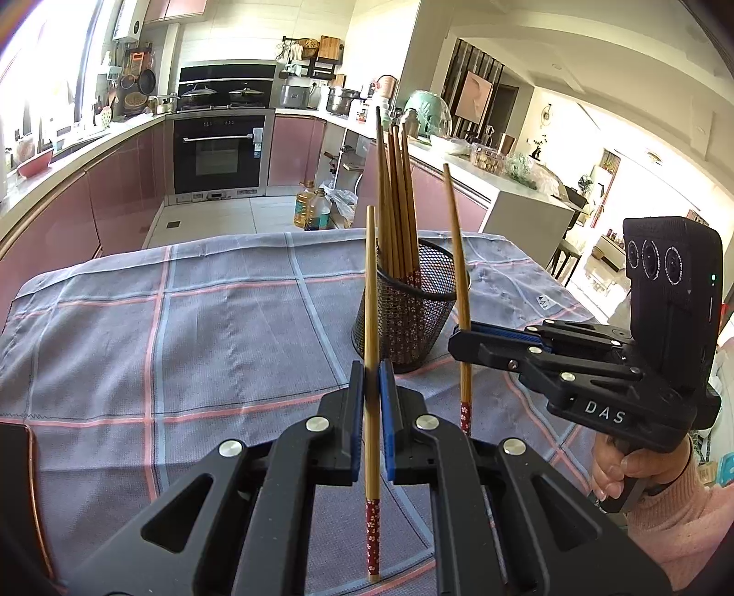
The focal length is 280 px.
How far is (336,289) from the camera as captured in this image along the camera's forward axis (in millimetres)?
327

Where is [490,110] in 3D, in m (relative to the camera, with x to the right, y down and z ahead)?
(1.736, -2.682, 3.150)

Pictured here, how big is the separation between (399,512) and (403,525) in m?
0.010

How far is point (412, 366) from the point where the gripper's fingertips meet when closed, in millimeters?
136

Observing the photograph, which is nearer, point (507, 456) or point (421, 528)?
point (507, 456)

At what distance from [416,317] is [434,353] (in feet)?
0.277

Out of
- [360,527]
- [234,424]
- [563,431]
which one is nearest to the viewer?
[360,527]

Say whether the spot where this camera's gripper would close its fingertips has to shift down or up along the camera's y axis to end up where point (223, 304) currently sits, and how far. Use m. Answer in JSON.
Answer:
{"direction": "up", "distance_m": 0.027}

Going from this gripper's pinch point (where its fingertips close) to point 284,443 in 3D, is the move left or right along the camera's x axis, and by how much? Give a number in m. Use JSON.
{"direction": "left", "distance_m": 0.024}

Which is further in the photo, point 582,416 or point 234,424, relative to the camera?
point 234,424

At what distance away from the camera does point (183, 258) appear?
295 mm

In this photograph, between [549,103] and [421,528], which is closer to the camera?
[421,528]

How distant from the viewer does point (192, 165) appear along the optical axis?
68.58 inches

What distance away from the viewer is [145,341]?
0.659ft

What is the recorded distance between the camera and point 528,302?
406 millimetres

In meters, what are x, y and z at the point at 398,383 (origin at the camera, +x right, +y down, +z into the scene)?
(0.026, 0.078, 0.246)

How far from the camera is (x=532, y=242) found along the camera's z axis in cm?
92.0

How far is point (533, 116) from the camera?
10.758ft

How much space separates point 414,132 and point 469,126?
104.23 inches

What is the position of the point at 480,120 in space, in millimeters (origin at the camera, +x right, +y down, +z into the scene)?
(1493, -2385, 3088)

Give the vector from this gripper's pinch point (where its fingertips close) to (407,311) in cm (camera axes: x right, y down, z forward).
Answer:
(2.8, -2.3, 8.1)

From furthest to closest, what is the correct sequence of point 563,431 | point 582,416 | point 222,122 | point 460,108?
point 460,108 → point 222,122 → point 563,431 → point 582,416

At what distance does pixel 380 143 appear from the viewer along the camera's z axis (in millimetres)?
232

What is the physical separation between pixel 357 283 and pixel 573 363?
26.7cm

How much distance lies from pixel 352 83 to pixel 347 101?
498 millimetres

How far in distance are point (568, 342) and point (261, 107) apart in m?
2.403

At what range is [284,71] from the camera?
6.220 feet
